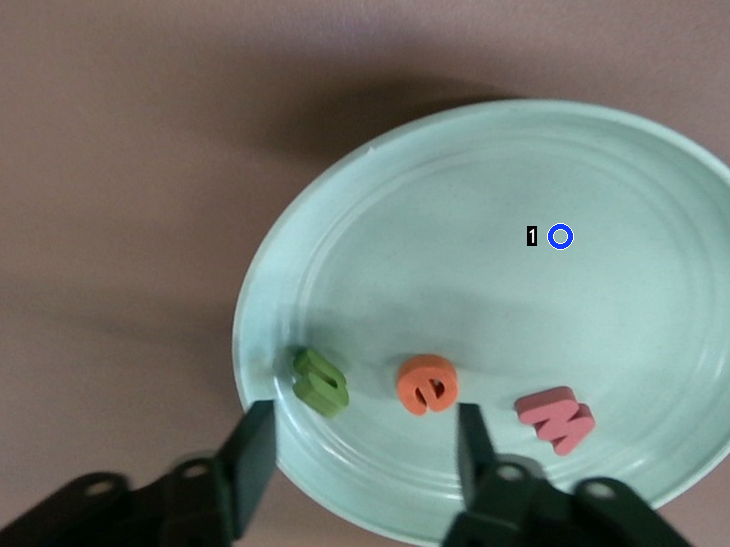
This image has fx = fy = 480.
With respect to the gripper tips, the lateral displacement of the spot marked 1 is 7.0 cm right.
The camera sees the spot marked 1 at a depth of 17.7 cm.
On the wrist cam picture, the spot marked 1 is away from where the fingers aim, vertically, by 6.3 cm up.
